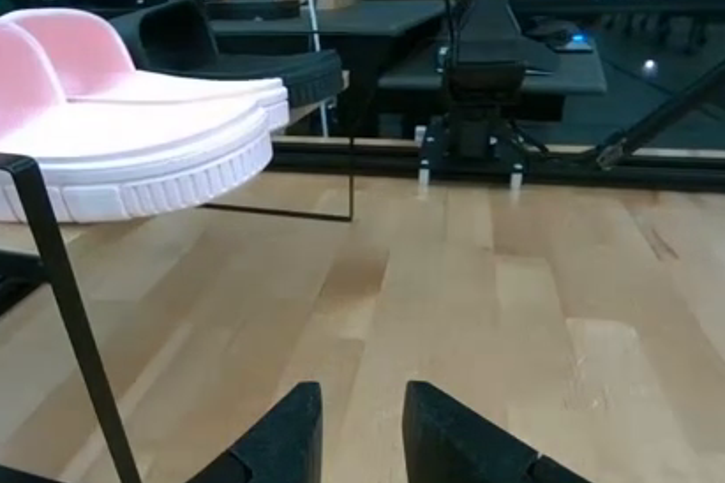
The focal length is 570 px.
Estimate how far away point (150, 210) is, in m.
0.21
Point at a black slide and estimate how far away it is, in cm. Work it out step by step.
Location: (166, 32)
Edge pixels: (111, 20), (341, 78)
Span in pixels = sqrt((341 - 111)^2 + (78 - 20)^2) = 237 px
Actual span ≈ 15.7 cm
Depth = focal length * actual span / span in pixels = 570 * 15.7 / 237 = 37.8 cm
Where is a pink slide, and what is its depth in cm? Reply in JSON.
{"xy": [138, 161], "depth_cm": 20.6}
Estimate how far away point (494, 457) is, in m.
0.07
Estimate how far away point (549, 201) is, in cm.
62.5
